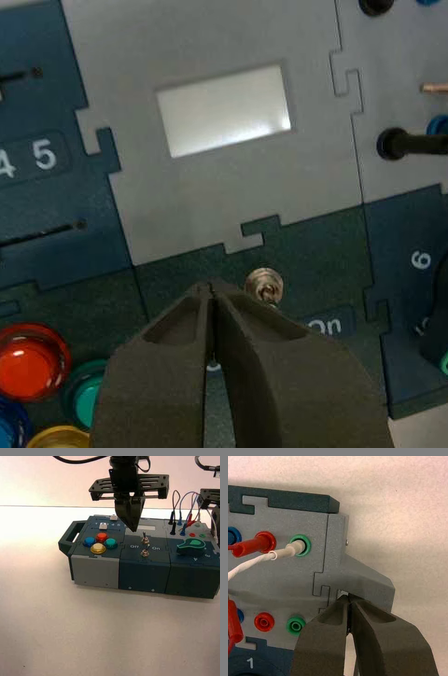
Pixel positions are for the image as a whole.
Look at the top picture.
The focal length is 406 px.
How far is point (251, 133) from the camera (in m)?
0.158
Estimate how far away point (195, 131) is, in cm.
15.4
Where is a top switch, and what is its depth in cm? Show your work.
Position in the image: (264, 282)
Opposite edges: (247, 276), (283, 293)
Apparent span = √((283 - 247)² + (293 - 276)²) = 40 px
Actual span ≈ 1.7 cm
Distance = focal length × actual span / apparent span = 406 × 1.7 / 40 = 17.3 cm
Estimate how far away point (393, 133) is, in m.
0.164
